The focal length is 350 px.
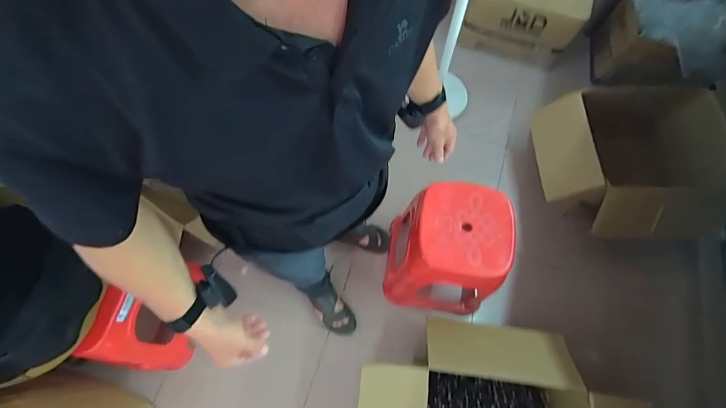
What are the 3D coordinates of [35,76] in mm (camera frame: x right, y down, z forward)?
(-180, -70, 193)

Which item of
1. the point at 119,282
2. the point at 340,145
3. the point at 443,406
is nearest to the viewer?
the point at 340,145

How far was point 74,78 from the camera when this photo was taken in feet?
0.661

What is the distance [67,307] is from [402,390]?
81.3 centimetres

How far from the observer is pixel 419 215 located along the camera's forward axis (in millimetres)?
1007

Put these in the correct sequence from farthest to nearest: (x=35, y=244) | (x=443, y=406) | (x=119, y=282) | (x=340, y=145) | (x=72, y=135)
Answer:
(x=443, y=406)
(x=35, y=244)
(x=119, y=282)
(x=340, y=145)
(x=72, y=135)

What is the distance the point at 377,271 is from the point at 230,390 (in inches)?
30.08

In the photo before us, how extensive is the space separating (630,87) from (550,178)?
29.67 inches

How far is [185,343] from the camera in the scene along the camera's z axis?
1188 mm

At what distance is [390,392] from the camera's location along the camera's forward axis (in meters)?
0.946

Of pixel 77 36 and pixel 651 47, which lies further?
pixel 651 47

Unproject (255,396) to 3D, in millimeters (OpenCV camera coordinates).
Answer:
(-435, 778, 1424)

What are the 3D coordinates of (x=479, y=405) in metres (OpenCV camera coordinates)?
(0.354, 0.615, 1.073)

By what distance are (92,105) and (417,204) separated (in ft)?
2.986

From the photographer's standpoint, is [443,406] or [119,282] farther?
[443,406]

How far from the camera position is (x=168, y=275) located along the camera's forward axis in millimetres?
475

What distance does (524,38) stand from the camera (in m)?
1.593

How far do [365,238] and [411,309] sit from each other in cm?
31.4

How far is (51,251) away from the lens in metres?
0.722

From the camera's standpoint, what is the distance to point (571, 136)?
129.8 cm

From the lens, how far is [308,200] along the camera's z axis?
0.438 metres

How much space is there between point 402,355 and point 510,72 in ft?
4.444

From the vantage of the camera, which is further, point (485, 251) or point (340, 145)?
point (485, 251)
